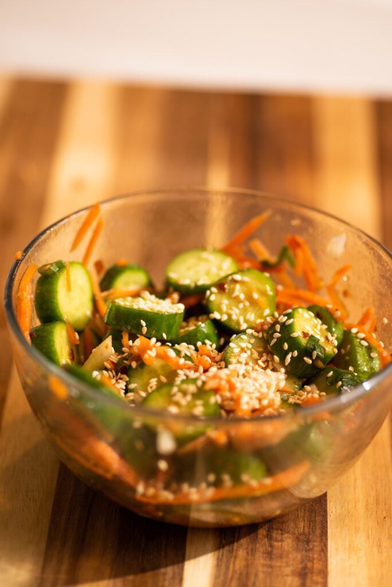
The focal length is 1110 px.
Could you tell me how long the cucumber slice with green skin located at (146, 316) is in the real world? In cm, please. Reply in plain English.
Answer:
It's 3.3 cm long.
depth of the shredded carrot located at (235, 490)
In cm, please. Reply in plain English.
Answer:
42.1 cm from the camera.
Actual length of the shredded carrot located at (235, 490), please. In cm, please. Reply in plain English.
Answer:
6.7 cm.
